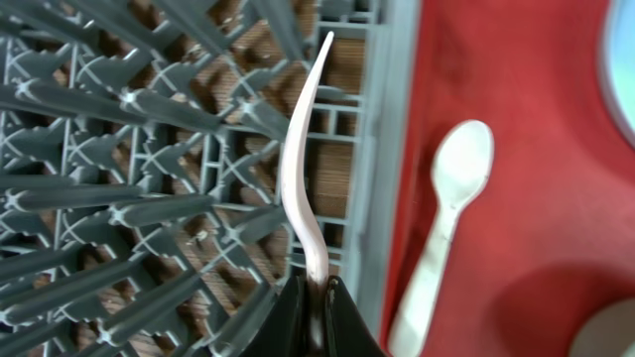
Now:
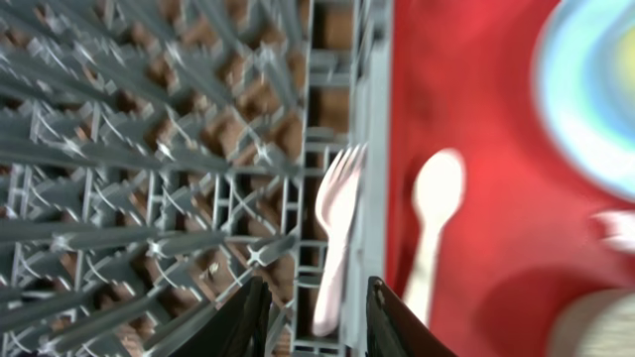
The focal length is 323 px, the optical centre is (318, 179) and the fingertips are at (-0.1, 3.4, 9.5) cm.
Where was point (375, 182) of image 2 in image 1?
[387, 153]
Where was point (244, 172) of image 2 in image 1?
[237, 131]
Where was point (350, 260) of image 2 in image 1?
[349, 242]
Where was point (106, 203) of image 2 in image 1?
[83, 158]
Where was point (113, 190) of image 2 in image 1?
[91, 144]
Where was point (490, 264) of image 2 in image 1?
[513, 255]
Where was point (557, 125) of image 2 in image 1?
[619, 97]
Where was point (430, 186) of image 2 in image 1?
[452, 162]
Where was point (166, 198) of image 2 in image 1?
[149, 157]
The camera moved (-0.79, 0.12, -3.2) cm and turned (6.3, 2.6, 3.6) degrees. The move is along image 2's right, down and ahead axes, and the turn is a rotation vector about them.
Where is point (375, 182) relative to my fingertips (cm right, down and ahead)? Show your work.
Match in image 1: (387, 153)
Lens distortion: small
With the camera's turn undone = (387, 153) rotated by (-6.3, -2.6, -3.6) degrees = (371, 185)
Disparity in x = 371 - 375 = -4 px, too small to triangulate
Depth by eye ≈ 15.2 cm
Right of the camera = (x - centre x) × depth / focal length = (375 - 318) × 15.2 / 323 = 2.7 cm
Down from the camera = (y - centre y) × depth / focal length = (182 - 179) × 15.2 / 323 = 0.1 cm
From the fingertips = (right, down, depth) - fingertips = (2.7, 0.1, 15.2) - (-0.1, 3.4, 9.5) = (2.8, -3.3, 5.7) cm
Between the fingers? no
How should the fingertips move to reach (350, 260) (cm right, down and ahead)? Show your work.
Match in image 1: (349, 242)
Lens distortion: small
With the camera's turn undone = (349, 242) rotated by (-6.3, -2.6, -3.6) degrees = (340, 278)
Disparity in y = 278 - 260 = 18 px
Pixels from centre = 278 - 179 = 99 px
Depth = (focal length × move down - pixels from centre × move ahead) / disparity = (323 × 0.12 - 99 × (-3.2)) / 18 = (38.76 - (-316.8)) / 18 = 355.56 / 18 = 19.8 cm
Right of the camera = (x - centre x) × depth / focal length = (350 - 318) × 19.8 / 323 = 2.0 cm
Down from the camera = (y - centre y) × depth / focal length = (260 - 179) × 19.8 / 323 = 5.0 cm
From the fingertips = (right, down, depth) - fingertips = (2.0, 5.0, 19.8) - (-0.1, 3.4, 9.5) = (2.1, 1.6, 10.3) cm
Between the fingers? no
